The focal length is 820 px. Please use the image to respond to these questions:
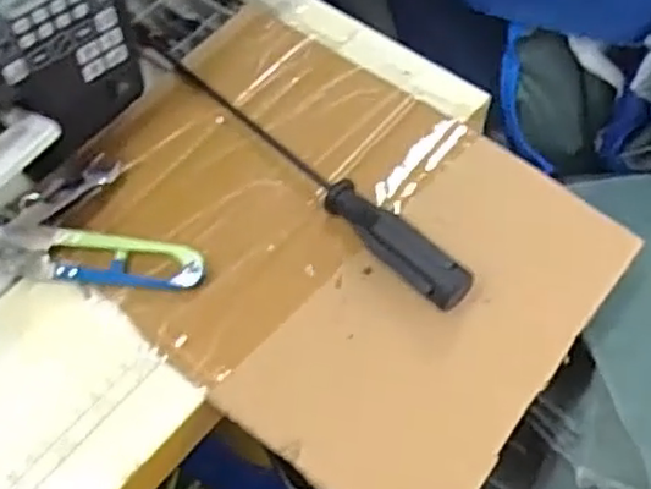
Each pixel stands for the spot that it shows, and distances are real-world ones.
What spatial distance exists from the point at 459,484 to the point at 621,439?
0.390 ft

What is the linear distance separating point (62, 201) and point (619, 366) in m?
0.323

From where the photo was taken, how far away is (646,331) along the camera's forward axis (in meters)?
0.479

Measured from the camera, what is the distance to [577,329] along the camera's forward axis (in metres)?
0.414

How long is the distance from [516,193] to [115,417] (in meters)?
0.240

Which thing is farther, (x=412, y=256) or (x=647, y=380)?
(x=647, y=380)

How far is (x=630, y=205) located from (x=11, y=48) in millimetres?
388

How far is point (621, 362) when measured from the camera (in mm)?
467

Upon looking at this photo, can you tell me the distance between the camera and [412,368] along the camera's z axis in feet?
1.319

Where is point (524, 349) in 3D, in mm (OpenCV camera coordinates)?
(99, 52, 407)

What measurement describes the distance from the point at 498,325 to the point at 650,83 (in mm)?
236

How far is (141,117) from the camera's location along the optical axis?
46.9cm

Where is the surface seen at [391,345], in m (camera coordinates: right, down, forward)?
(0.033, 0.050, 0.407)

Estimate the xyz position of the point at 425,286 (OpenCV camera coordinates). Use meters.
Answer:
(0.049, 0.021, 0.399)

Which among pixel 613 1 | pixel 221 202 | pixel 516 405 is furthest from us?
pixel 613 1

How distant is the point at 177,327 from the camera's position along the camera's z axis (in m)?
0.408

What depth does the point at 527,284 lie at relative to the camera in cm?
42.3

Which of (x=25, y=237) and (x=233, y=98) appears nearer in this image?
(x=25, y=237)

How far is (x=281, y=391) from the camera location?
39.2cm

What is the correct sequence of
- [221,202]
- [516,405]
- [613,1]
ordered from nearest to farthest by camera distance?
[516,405] < [221,202] < [613,1]

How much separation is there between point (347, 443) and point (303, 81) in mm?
215

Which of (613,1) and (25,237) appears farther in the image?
(613,1)

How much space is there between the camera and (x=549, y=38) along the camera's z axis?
1.936ft
